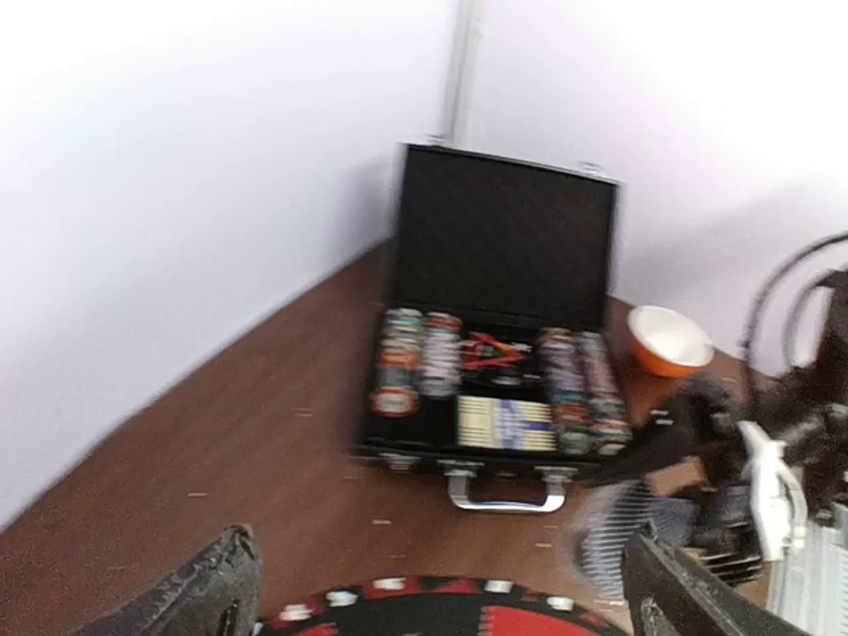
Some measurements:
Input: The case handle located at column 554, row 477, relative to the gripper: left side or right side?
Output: Right, I think.
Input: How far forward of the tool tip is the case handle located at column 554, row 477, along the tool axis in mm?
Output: 249 mm more.
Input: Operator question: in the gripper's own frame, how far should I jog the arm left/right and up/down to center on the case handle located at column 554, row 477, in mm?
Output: Move 109 mm right and 214 mm down.
